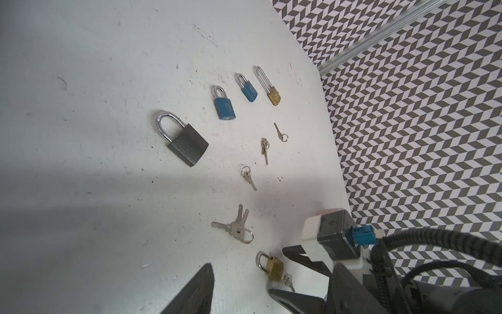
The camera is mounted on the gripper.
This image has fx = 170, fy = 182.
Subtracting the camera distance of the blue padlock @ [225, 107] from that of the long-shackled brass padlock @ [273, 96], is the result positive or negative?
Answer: positive
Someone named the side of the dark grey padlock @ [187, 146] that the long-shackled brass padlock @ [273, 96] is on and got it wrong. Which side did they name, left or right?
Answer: left
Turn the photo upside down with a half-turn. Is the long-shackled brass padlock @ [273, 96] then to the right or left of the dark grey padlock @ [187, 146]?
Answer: left
